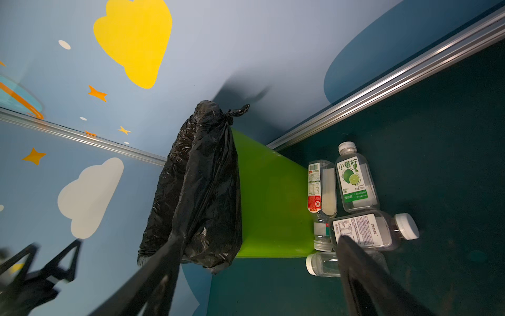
(1) Please indicate whether the gripper jaws are to the right or left of the white-capped bottle at column 321, row 201 in the image.
Solution: Left.
(2) Tell me if the green-print bottle at column 358, row 194 is on the left or right side of the fingertips as seen in the image.
Solution: Right.
